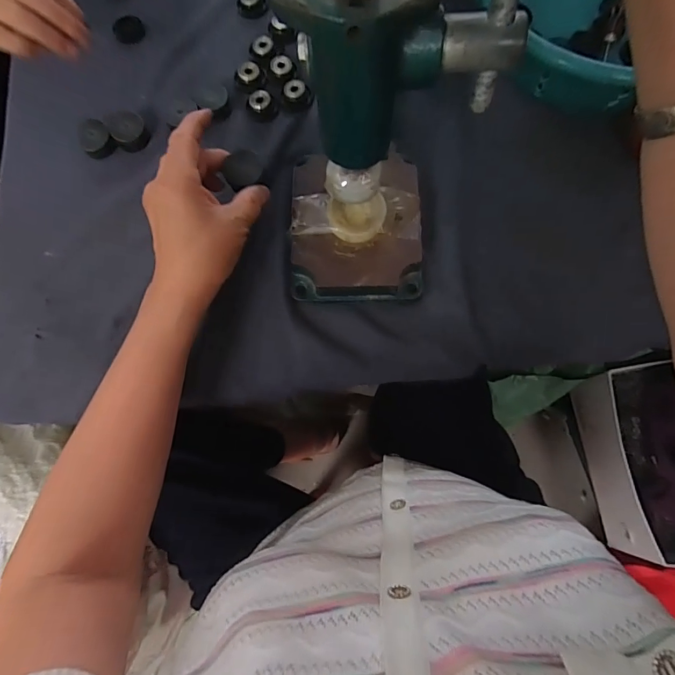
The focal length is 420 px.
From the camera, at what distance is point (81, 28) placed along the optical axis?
353mm

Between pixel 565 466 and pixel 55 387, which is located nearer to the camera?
pixel 55 387

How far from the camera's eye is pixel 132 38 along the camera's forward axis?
1.513ft

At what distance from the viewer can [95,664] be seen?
0.256m

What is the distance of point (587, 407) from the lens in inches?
26.64

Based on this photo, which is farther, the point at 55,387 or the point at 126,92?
the point at 126,92

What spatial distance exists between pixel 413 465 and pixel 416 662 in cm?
21.5

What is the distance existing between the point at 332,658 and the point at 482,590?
0.266ft

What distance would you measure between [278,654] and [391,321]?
247 mm

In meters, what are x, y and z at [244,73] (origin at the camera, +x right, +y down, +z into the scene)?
(-0.095, -0.269, 0.431)

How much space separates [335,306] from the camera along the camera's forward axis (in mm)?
370

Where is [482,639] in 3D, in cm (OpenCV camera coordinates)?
(6.4, 13.3, 18.5)

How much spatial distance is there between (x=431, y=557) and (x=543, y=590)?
62 mm

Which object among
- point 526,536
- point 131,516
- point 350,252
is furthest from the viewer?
point 350,252

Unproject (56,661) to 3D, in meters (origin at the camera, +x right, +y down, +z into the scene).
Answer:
(-0.161, 0.185, 0.241)

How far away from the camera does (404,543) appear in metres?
0.270

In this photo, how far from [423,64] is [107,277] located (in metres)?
0.333

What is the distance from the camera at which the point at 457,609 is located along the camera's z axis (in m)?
0.208

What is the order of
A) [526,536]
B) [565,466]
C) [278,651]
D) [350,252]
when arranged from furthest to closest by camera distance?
1. [565,466]
2. [350,252]
3. [526,536]
4. [278,651]

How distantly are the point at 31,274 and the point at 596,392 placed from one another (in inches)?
28.84

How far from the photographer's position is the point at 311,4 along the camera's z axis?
0.181 metres

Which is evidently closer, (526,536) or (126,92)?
(526,536)

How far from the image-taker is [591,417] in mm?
664
